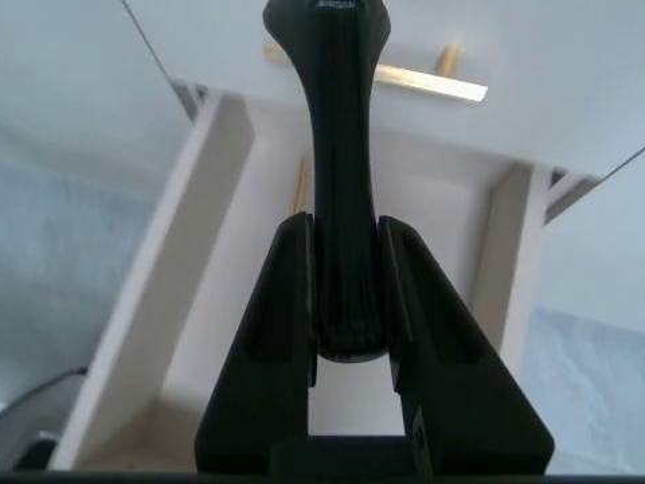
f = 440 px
How long would a straight line from pixel (x=51, y=244) to pixel (x=7, y=55) be, in millimeters? Reply in plain English.

693 mm or so.

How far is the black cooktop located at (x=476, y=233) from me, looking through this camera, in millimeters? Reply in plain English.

The camera can't see the black cooktop from here.

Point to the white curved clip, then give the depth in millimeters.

I can't spot any white curved clip.

Could you estimate how much farther pixel (x=57, y=222) is from the camera than the open drawer located at (x=208, y=202), in millimeters? Reply in plain English.

Close to 533 mm.

